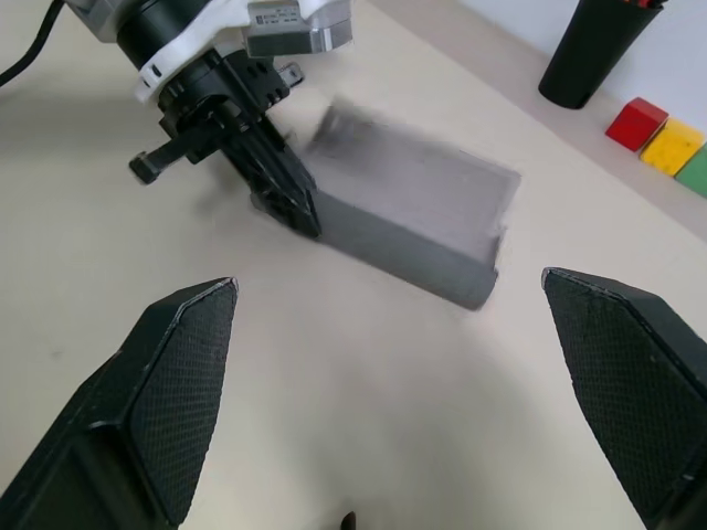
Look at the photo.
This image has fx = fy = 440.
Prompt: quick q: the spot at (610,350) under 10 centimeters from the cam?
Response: Yes

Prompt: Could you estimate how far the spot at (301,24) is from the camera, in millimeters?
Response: Its depth is about 188 millimeters.

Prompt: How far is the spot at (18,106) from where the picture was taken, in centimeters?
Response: Estimated at 28.7 centimeters.

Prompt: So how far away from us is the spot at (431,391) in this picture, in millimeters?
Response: Approximately 219 millimeters.

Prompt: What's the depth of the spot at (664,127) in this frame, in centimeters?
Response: Around 44.4 centimeters.

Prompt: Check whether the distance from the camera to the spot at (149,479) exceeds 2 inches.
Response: Yes

